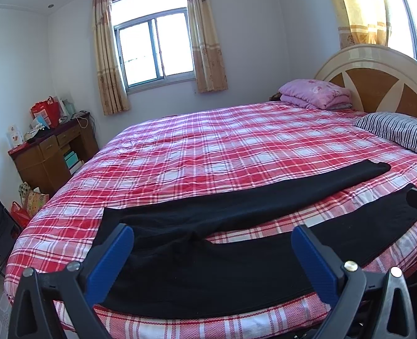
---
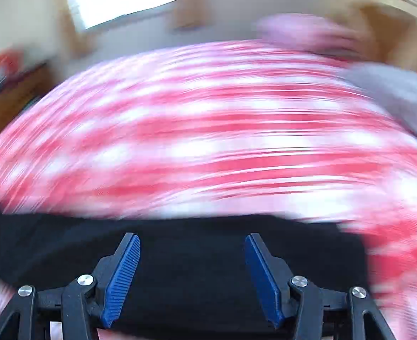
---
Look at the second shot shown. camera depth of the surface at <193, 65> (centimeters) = 84.3
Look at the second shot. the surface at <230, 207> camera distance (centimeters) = 25.2
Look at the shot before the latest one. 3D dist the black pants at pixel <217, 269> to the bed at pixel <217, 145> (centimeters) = 58.8
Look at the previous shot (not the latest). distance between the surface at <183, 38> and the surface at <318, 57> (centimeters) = 166.1
